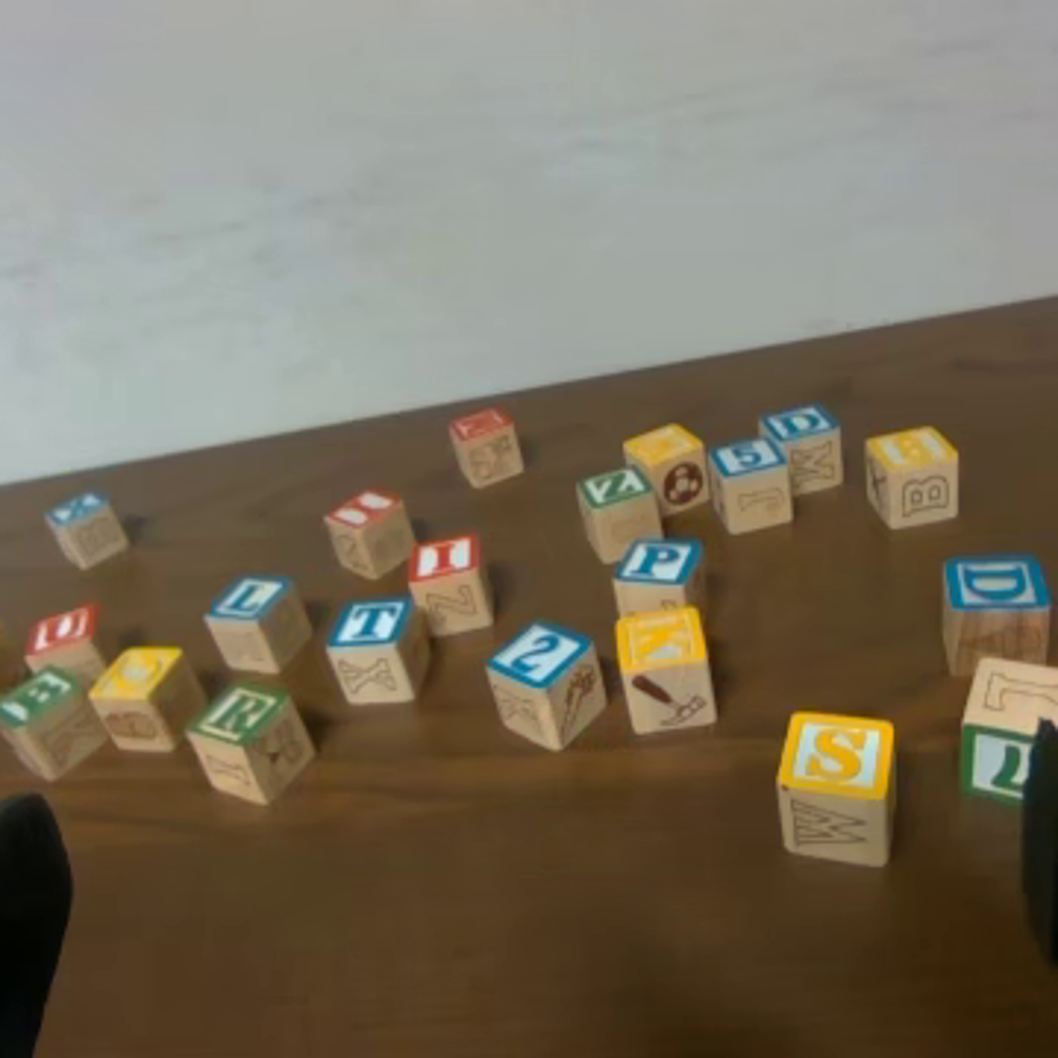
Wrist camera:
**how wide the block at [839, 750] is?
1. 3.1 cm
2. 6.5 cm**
1

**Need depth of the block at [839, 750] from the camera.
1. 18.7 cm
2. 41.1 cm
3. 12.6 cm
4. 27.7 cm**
4

